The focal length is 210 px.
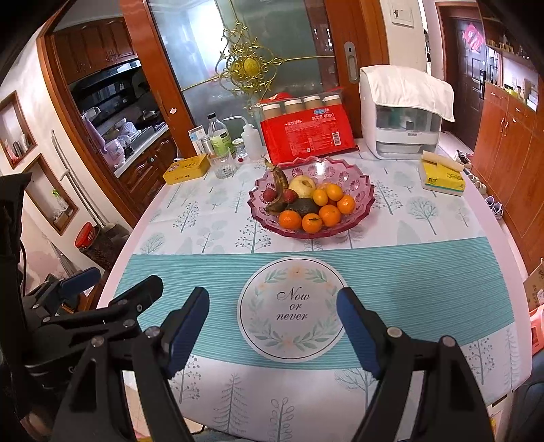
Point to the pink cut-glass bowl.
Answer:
(353, 180)

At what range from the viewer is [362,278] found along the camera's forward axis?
0.354 meters

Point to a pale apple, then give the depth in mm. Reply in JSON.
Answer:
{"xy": [304, 185], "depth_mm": 462}

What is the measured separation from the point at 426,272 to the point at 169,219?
70.5 cm

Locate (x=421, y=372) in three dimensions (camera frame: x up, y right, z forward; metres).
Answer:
(-0.223, 0.240, 0.213)

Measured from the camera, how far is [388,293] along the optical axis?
0.320 m

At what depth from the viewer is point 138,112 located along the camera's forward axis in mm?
1730

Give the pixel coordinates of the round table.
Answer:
[469, 217]

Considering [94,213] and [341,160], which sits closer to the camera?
[341,160]

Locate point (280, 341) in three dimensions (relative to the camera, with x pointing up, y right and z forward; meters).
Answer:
(-0.180, 0.013, 0.314)

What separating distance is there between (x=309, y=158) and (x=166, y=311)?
517 mm

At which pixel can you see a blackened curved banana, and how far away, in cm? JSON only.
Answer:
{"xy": [281, 190], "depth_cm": 48.5}

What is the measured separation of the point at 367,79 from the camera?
40.3 cm

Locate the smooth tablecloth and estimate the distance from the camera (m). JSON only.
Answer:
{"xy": [408, 272], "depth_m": 0.334}

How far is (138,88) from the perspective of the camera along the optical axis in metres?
1.603

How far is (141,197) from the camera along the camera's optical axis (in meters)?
1.419

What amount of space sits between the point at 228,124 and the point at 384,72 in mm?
568

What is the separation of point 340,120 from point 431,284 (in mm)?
530

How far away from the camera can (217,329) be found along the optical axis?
34.9cm

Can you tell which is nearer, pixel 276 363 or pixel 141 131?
pixel 276 363

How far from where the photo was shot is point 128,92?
1.524 m

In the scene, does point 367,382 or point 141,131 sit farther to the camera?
point 141,131

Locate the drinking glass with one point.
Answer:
(223, 166)
